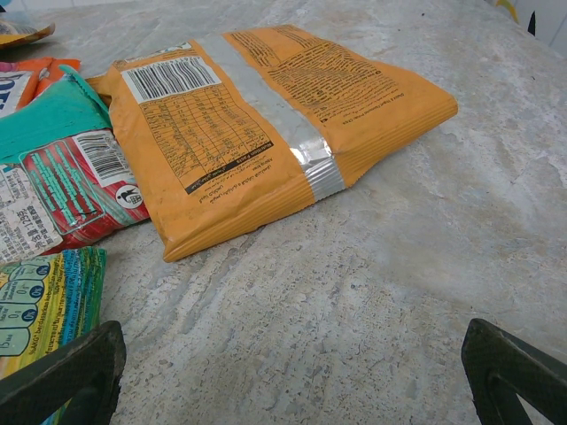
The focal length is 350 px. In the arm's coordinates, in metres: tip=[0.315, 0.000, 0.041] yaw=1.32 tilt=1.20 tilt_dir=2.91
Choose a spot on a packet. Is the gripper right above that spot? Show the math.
Packet: pixel (243, 127)
Where the gripper would land: (299, 381)
Gap right in the picture ≈ -0.024 m
Gap up in the picture ≈ 0.102 m
Picture right, in the arm's axes = (cos(yaw), sin(yaw)) = (cos(1.32), sin(1.32)) = (0.248, 0.969)
Picture up, in the arm's axes = (-sin(yaw), cos(yaw)) = (-0.969, 0.248)
Move = gap right × picture right + gap up × picture up = -0.024 × (0.248, 0.969) + 0.102 × (-0.969, 0.248) = (-0.105, 0.002) m
Goal = tip + move = (0.315, 0.000) + (-0.105, 0.002) = (0.210, 0.002) m
Distance to move = √((-0.105)² + 0.002²) = 0.105 m
Lined up (within 0.02 m)? 0.105 ≥ 0.02, so no
